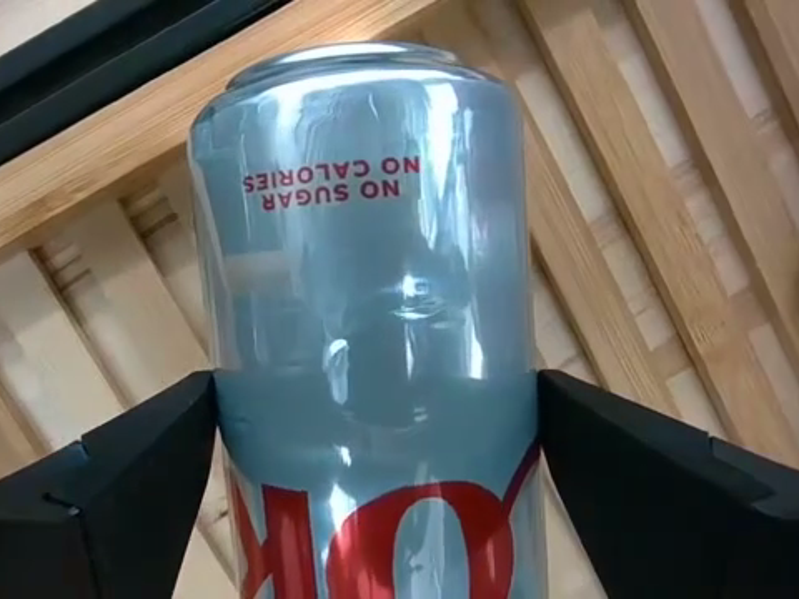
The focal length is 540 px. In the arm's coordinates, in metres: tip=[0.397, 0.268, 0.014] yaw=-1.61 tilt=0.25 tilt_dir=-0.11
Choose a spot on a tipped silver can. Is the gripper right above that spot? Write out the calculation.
Tipped silver can: at (368, 316)
Spot straight below the gripper: (381, 398)
Error right in the picture ~ -0.005 m
Error up in the picture ~ 0.019 m
Picture right, in the arm's axes = (cos(yaw), sin(yaw)) = (cos(-1.61), sin(-1.61)) = (-0.039, -0.999)
Picture up, in the arm's axes = (-sin(yaw), cos(yaw)) = (0.999, -0.039)
Move = error right * picture right + error up * picture up = -0.005 * (-0.039, -0.999) + 0.019 * (0.999, -0.039) = (0.019, 0.004) m
Target = tip + move = (0.397, 0.268) + (0.019, 0.004) = (0.416, 0.272) m
Length of the move = sqrt(0.019**2 + 0.004**2) = 0.019 m
Lined up (within 0.02 m)? 0.019 < 0.02, so yes
